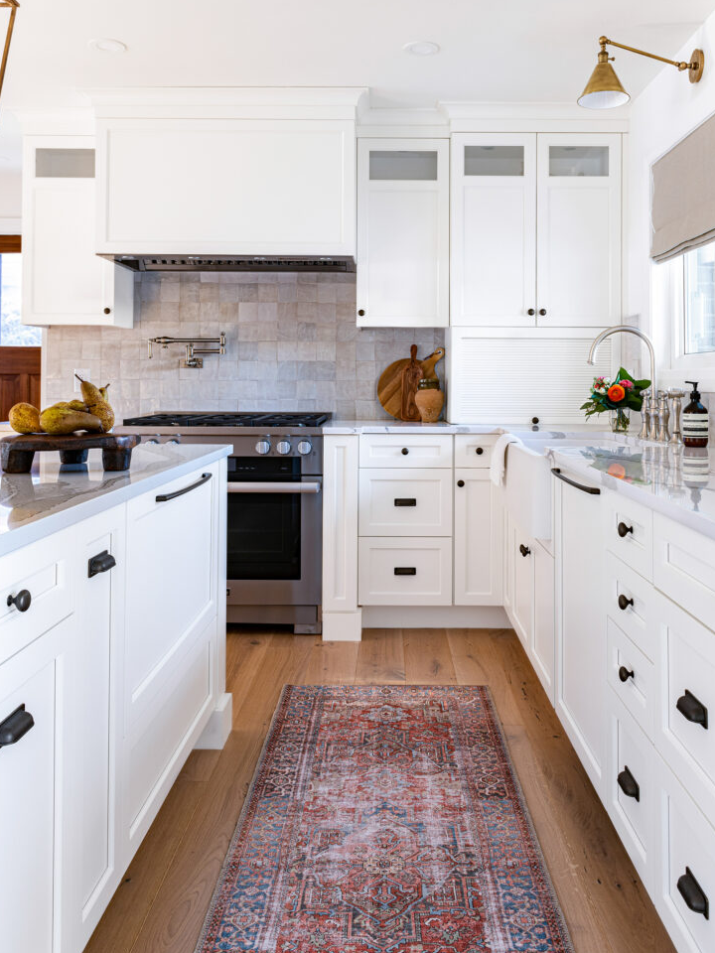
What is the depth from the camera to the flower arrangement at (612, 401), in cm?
284.0
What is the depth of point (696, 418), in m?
2.018
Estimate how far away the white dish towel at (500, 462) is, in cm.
280.7
